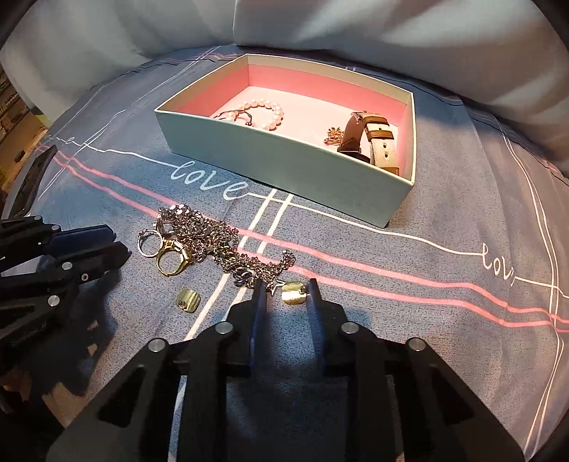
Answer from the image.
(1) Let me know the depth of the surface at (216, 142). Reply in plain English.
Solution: Looking through the camera, the surface at (216, 142) is about 14.8 centimeters away.
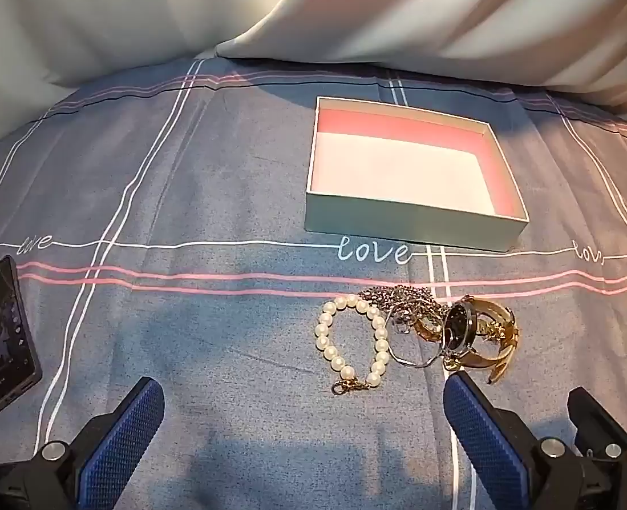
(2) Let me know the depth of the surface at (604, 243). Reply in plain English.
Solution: Looking through the camera, the surface at (604, 243) is about 30.9 centimeters away.
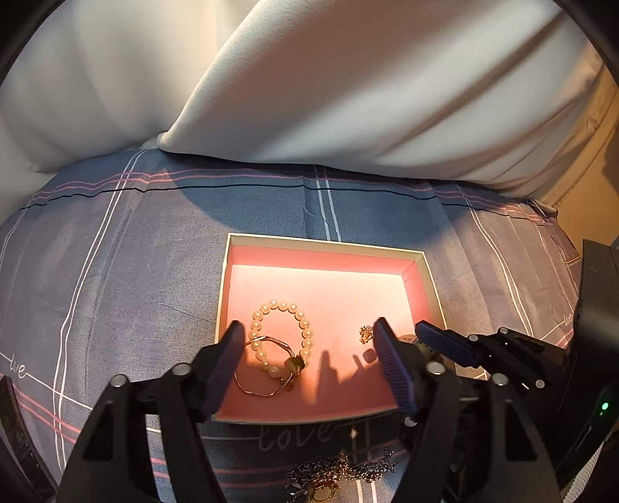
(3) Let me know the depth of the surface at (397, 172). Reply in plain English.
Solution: Looking through the camera, the surface at (397, 172) is about 30.0 centimeters away.
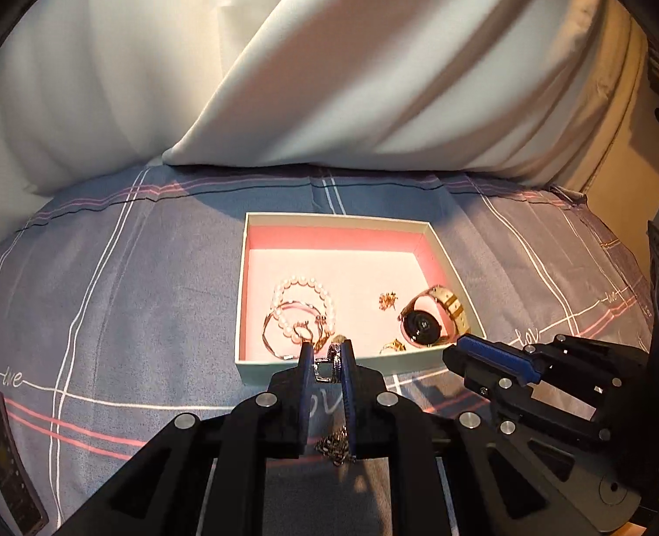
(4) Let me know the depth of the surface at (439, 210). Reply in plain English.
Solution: Looking through the camera, the surface at (439, 210) is about 38.7 centimeters away.
